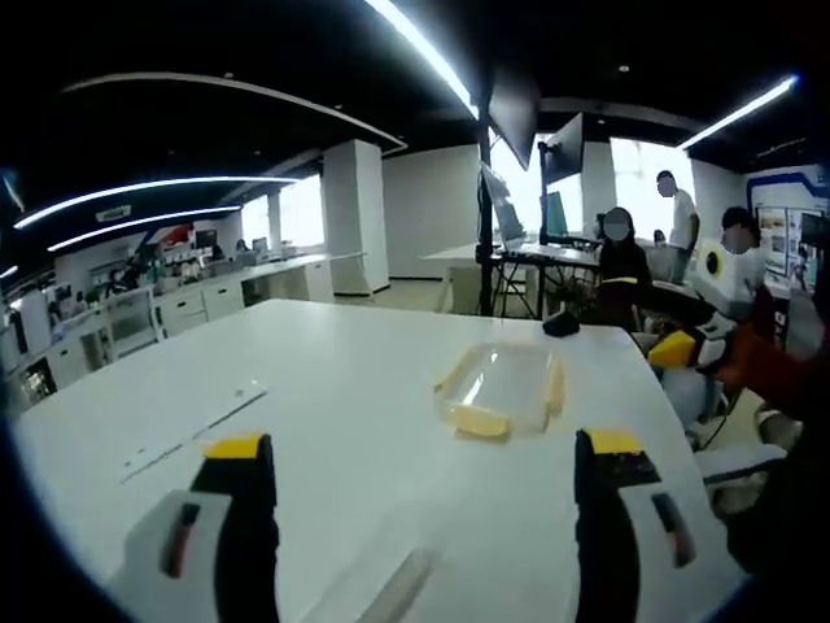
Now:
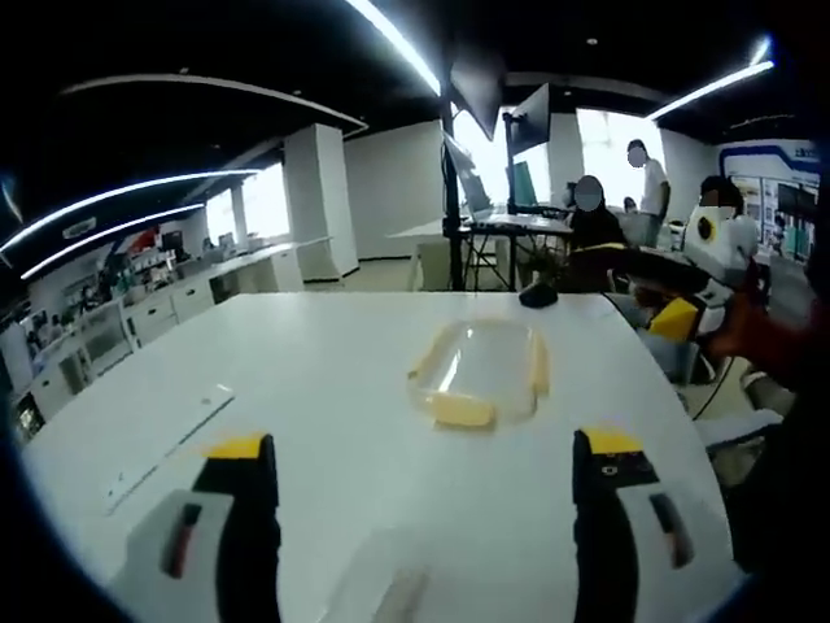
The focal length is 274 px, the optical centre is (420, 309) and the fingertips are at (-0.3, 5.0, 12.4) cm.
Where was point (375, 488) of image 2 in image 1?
[395, 483]
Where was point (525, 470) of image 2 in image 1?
[533, 476]
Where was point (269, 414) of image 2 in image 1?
[298, 412]
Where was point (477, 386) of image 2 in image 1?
[496, 401]
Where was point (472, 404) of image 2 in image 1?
[490, 416]
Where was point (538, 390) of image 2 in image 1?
[552, 408]
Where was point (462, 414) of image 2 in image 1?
[480, 425]
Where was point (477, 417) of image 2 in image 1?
[493, 428]
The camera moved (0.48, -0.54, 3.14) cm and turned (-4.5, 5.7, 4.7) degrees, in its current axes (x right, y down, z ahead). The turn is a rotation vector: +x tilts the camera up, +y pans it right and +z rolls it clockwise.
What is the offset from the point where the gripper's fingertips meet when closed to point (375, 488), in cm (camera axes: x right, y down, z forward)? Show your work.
In image 1: (395, 483)
Lens distortion: too large to triangulate
Depth ≈ 18.7 cm
Right of the camera ≈ -3.7 cm
Down from the camera ≈ 14.6 cm
From the fingertips = (right, down, depth) − fingertips = (-3.7, 14.6, 18.7) − (-0.3, 5.0, 12.4) = (-3.4, 9.6, 6.3) cm
Between the fingers? no
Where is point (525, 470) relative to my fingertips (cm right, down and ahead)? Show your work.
In image 1: (533, 476)
Lens distortion: too large to triangulate
Depth ≈ 18.5 cm
Right of the camera ≈ 8.7 cm
Down from the camera ≈ 13.2 cm
From the fingertips = (right, down, depth) − fingertips = (8.7, 13.2, 18.5) − (-0.3, 5.0, 12.4) = (9.0, 8.2, 6.1) cm
Between the fingers? no
